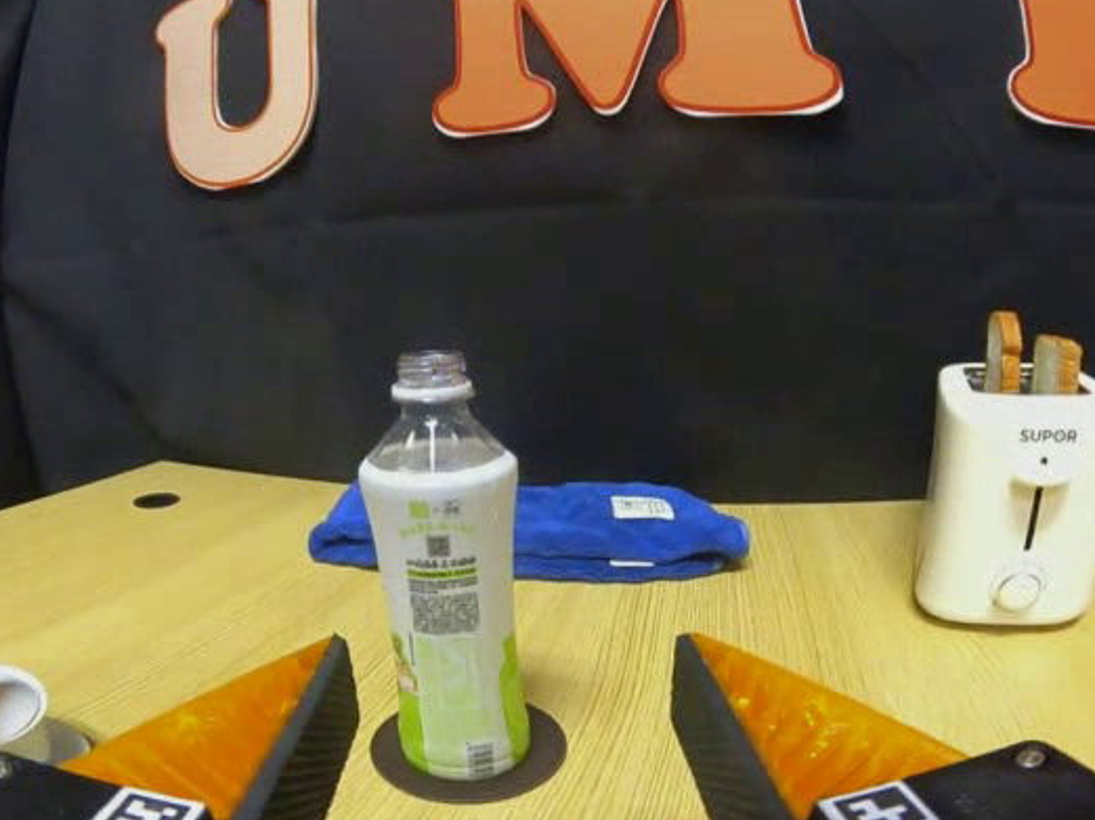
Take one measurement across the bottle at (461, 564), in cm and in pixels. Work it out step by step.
True size ≈ 3.6 cm
Edges: (382, 568), (512, 562)
Size in the image = sqrt((512 - 382)^2 + (568 - 562)^2) = 130 px
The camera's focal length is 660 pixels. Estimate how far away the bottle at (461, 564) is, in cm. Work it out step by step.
Distance = focal length * true size / size in the image = 660 * 3.6 / 130 = 18.3 cm
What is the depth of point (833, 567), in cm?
31.6
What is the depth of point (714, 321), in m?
0.391
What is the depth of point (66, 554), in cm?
37.8
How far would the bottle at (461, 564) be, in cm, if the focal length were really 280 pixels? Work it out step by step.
Distance = focal length * true size / size in the image = 280 * 3.6 / 130 = 7.8 cm
